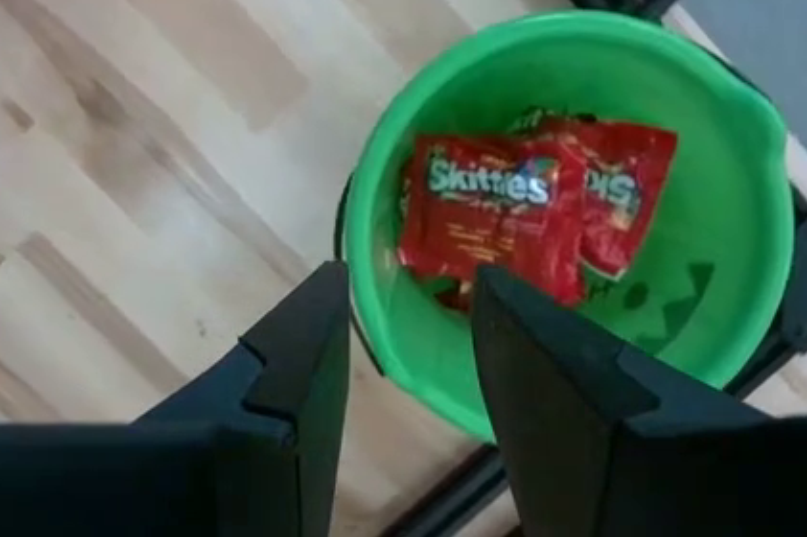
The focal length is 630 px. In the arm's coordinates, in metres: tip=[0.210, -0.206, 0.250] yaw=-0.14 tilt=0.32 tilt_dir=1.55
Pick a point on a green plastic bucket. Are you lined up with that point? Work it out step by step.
Green plastic bucket: at (754, 233)
Where the gripper would land: (403, 211)
Gap right in the image ≈ 0.138 m
Gap up in the image ≈ -0.004 m
Image right, in the arm's axes = (cos(yaw), sin(yaw)) = (cos(-0.14), sin(-0.14)) = (0.990, -0.140)
Image up, in the arm's axes = (-sin(yaw), cos(yaw)) = (0.140, 0.990)
Move = gap right · image right + gap up · image up = 0.138 · (0.990, -0.140) + (-0.004) · (0.140, 0.990) = (0.136, -0.023) m
New position = tip + move = (0.210, -0.206) + (0.136, -0.023) = (0.346, -0.229) m
Length of the move = √(0.136² + (-0.023)²) = 0.138 m
Lined up (within 0.02 m)? 0.138 ≥ 0.02, so no
